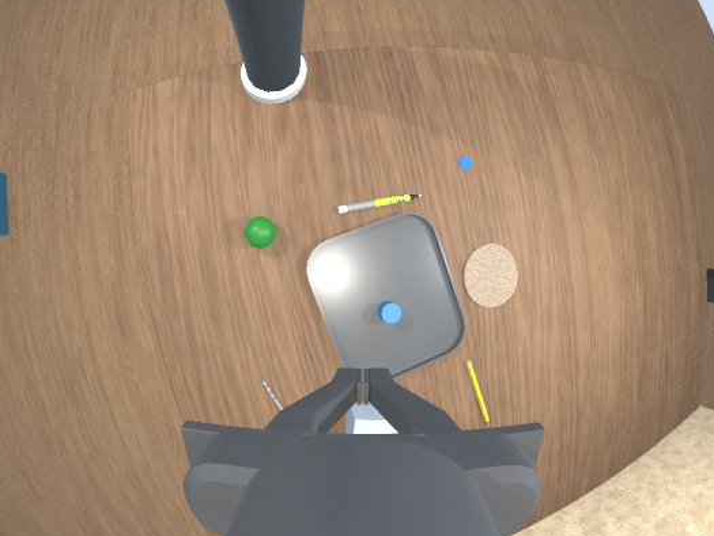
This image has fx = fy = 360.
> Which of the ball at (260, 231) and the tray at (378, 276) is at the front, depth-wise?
ball
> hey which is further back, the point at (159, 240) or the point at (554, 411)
point at (554, 411)
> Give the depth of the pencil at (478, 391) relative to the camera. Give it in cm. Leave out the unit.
49.8
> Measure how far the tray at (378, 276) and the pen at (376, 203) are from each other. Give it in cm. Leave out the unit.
9.6
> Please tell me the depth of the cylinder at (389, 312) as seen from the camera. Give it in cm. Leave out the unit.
45.0
